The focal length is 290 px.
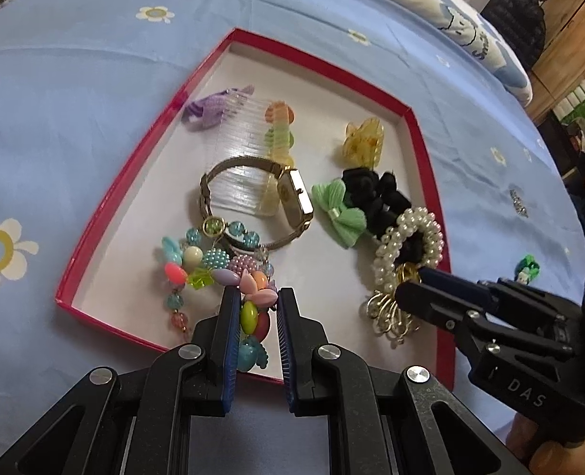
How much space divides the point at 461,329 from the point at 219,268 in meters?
0.124

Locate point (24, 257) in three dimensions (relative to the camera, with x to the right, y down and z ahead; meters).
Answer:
(-0.133, 0.013, 0.101)

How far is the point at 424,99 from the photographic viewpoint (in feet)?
1.241

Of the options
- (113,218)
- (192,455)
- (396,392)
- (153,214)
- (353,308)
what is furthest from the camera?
(353,308)

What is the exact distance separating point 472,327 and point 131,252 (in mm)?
172

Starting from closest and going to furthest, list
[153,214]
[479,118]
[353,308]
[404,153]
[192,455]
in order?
[192,455], [153,214], [353,308], [404,153], [479,118]

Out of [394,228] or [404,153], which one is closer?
[394,228]

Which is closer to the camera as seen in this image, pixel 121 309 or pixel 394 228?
pixel 121 309

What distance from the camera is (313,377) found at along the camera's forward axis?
73 millimetres

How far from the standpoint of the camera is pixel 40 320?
3.70 inches

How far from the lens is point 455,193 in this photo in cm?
29.6

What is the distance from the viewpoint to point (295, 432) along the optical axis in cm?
12.3

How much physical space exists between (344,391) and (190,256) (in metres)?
0.097

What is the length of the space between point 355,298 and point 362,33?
46.1cm

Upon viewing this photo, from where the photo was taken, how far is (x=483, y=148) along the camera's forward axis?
414mm

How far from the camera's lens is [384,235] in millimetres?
180

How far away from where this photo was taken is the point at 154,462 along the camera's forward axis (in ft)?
0.129

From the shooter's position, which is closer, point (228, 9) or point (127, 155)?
point (127, 155)

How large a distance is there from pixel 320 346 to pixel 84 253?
102 mm

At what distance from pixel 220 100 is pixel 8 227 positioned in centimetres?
15.8

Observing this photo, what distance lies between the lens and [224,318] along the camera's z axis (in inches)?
3.73

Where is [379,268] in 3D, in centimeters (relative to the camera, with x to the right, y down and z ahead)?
(5.5, 2.0, 17.9)

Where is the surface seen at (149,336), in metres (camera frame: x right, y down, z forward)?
(-0.065, 0.047, 0.119)
